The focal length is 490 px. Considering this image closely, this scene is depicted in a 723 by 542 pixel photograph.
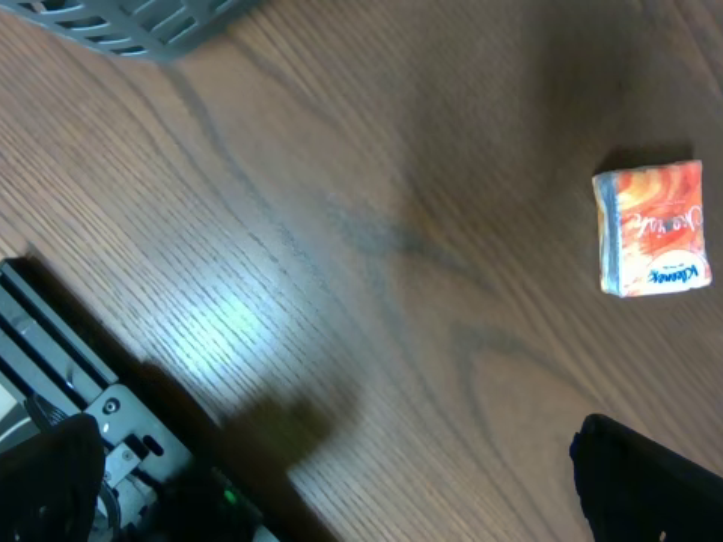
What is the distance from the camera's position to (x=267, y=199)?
310mm

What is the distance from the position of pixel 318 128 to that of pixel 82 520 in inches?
10.24

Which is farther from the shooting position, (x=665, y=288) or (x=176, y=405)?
(x=176, y=405)

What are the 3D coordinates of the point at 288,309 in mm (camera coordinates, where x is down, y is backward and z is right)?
(25, -315, -48)

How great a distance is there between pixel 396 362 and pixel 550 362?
0.098m

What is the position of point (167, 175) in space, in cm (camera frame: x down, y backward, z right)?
(-6.2, -30.8, -12.5)

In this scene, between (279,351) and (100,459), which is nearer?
(100,459)

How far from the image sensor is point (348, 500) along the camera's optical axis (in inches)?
12.76

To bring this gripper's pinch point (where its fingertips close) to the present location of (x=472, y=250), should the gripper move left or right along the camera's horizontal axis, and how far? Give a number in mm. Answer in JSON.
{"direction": "right", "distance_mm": 76}

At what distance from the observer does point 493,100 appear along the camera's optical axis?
307 mm

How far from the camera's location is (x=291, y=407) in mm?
320

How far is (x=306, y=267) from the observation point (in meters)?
0.313

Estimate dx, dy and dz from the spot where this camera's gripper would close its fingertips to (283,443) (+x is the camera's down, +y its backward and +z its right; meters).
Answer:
(0.080, -0.226, -0.045)

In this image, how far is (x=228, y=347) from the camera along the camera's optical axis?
31.6cm

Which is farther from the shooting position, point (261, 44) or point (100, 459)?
point (261, 44)

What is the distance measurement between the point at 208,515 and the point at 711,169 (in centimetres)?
37.5

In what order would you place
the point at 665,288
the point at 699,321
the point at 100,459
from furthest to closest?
1. the point at 699,321
2. the point at 665,288
3. the point at 100,459

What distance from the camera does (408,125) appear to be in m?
0.307

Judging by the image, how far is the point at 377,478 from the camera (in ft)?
1.061

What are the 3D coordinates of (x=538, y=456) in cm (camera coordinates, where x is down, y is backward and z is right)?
(12.1, -32.3, 11.4)

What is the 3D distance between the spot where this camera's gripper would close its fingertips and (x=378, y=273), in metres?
0.222

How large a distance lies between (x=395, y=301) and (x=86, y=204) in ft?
0.693

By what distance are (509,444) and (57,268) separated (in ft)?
1.046

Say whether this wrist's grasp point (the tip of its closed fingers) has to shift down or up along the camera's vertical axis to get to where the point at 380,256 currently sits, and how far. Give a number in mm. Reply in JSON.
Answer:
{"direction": "up", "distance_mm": 43}

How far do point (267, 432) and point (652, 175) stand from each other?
0.913 feet

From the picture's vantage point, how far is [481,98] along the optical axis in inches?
12.06

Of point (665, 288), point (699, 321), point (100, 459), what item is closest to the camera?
point (100, 459)
